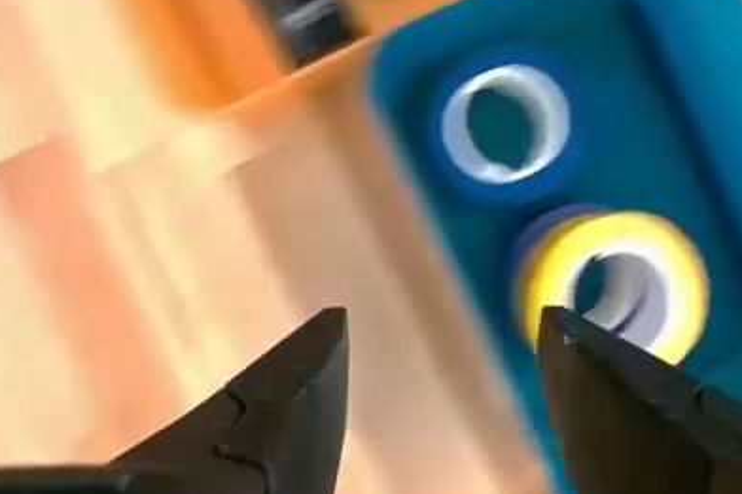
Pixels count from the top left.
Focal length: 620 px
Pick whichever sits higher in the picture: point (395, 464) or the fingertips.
the fingertips
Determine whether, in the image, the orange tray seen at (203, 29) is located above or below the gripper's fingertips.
above
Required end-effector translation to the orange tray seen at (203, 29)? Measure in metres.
left by 0.087, then up by 0.043, then forward by 0.166
